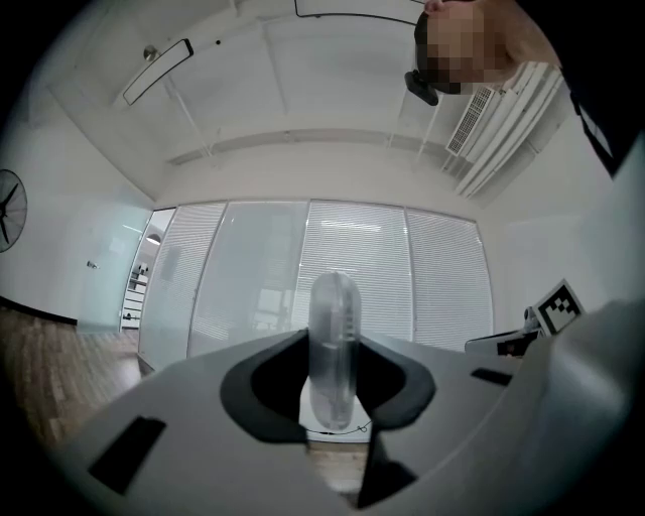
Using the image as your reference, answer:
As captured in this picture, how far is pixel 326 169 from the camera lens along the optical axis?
5.372ft

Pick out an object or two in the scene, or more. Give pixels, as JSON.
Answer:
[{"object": "calculator", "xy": [333, 348]}]

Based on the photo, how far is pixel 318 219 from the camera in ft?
4.743

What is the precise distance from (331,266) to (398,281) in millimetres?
601

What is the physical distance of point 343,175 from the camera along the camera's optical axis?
1599 millimetres

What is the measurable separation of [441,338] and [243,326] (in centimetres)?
172.3

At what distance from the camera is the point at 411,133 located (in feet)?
4.540

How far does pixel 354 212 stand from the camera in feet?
4.783

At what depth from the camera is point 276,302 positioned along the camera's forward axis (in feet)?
3.967

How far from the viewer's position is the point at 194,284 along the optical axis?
124.9 cm

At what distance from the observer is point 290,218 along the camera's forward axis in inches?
57.57

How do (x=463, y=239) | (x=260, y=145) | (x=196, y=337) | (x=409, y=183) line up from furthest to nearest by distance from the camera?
1. (x=260, y=145)
2. (x=409, y=183)
3. (x=463, y=239)
4. (x=196, y=337)

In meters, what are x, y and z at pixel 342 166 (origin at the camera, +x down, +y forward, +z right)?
(-1.078, 1.645, 0.221)

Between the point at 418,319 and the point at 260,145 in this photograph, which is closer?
the point at 418,319

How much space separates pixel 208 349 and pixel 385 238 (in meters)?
1.945

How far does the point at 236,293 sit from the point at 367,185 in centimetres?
170.7

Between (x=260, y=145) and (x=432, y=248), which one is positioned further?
(x=260, y=145)

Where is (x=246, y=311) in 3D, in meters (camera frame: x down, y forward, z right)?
(0.469, 1.182, -0.661)
